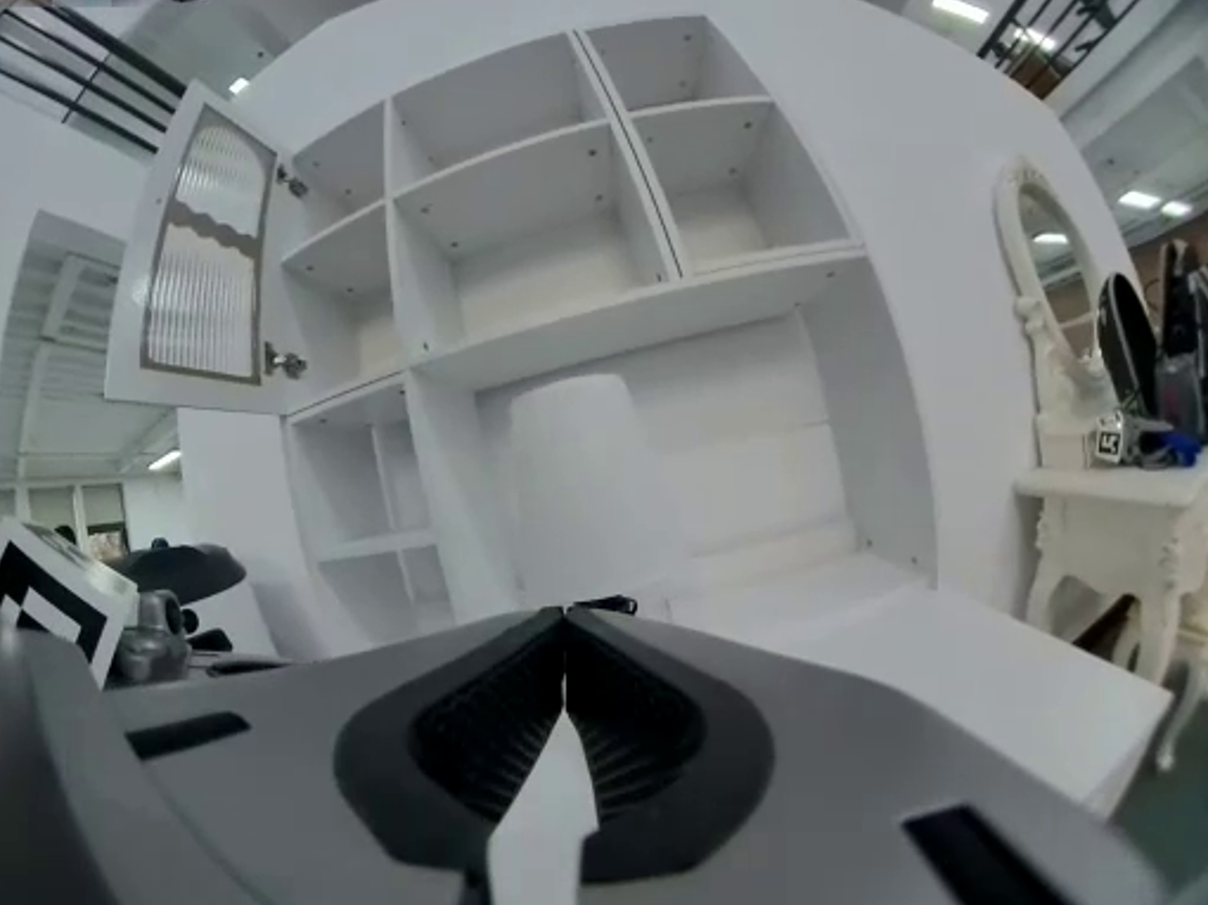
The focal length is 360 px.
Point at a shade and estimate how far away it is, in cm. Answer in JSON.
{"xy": [598, 486], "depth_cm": 28.7}
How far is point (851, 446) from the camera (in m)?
0.585
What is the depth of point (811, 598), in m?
0.496
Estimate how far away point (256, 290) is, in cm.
53.0
